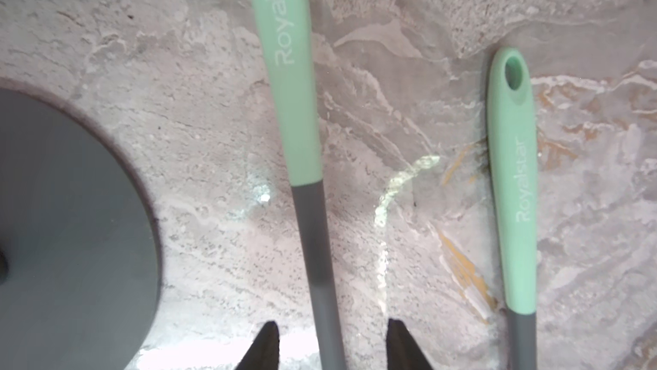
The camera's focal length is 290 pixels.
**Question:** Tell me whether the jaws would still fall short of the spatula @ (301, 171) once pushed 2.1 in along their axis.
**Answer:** No

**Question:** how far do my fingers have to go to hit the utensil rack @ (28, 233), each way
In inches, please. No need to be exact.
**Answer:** left: 5; up: 0; forward: 1

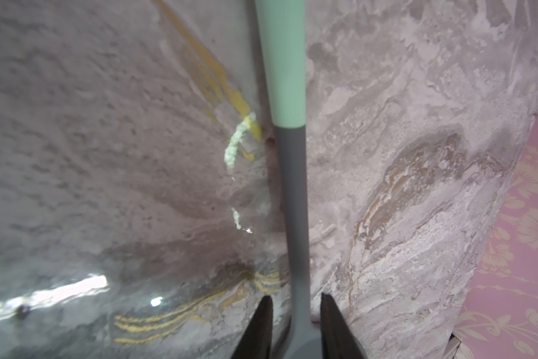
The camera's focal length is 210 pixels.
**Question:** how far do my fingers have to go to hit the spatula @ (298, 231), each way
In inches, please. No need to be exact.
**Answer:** right: 0; up: 1; forward: 1

